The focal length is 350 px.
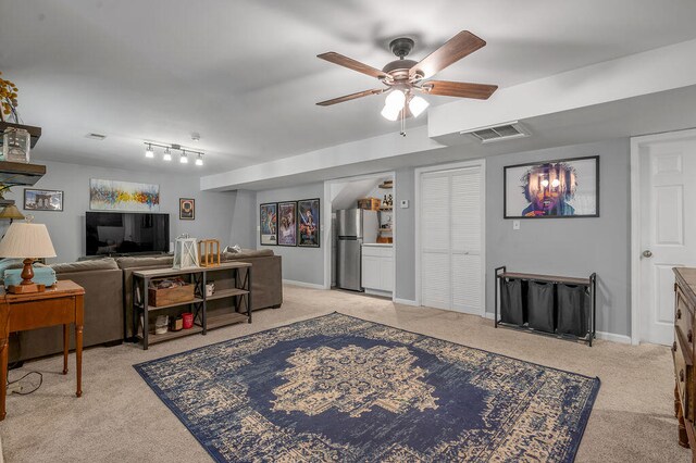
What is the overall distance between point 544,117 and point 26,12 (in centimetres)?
354

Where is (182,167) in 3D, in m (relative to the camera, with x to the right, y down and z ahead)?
(-3.17, -1.22, 6.74)

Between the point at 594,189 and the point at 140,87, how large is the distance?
14.9ft

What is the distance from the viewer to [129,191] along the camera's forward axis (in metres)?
6.92

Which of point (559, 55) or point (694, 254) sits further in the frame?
point (694, 254)

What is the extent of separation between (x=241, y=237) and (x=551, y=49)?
7337 mm

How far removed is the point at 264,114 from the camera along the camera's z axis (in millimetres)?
3738

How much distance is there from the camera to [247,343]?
348 cm

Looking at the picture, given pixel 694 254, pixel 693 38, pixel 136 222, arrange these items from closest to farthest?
pixel 693 38, pixel 694 254, pixel 136 222

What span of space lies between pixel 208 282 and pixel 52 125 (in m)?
2.52

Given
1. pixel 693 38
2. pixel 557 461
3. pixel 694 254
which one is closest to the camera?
pixel 557 461

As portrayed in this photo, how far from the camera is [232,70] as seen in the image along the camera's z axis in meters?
2.71

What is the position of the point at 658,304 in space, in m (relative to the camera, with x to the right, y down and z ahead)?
(3.14, 0.74, 3.56)

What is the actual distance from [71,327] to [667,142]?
19.4 ft

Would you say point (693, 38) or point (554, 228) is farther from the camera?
point (554, 228)

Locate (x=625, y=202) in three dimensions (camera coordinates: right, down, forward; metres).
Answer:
(2.83, -0.29, 3.59)

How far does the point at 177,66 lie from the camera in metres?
2.65

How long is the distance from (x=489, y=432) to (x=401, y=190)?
3.81 meters

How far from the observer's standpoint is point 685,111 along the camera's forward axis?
9.07 feet

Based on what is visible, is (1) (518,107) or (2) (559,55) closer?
(2) (559,55)

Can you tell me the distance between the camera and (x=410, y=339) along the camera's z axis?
3594mm

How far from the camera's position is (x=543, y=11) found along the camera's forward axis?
1.95 m

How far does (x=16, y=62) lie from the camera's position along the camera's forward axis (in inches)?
99.7
